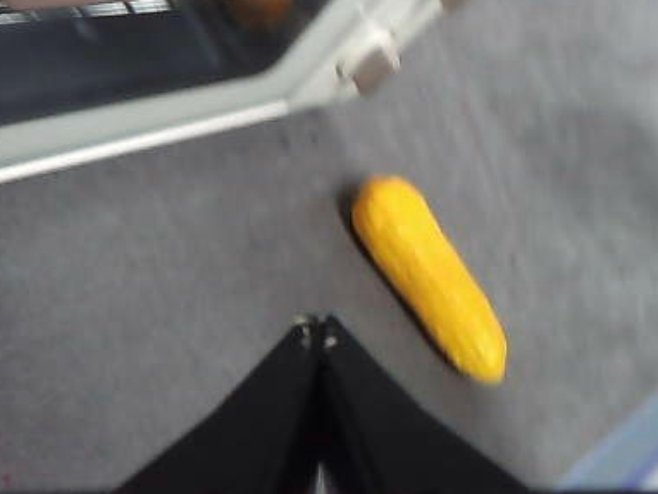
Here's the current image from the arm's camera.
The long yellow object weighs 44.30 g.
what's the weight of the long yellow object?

44.30 g

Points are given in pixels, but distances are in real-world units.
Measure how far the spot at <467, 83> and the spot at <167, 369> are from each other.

It comes to 14.1 inches.

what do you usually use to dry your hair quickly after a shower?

A hair dryer

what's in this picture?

A blurry view of a grey surface with a long yellow object on it, a pale-framed item with a dark inside at upper left, and black gripper fingers at the bottom.

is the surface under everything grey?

Yes, it's grey.

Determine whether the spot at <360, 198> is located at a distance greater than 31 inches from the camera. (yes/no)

No

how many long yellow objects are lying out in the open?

There is one.

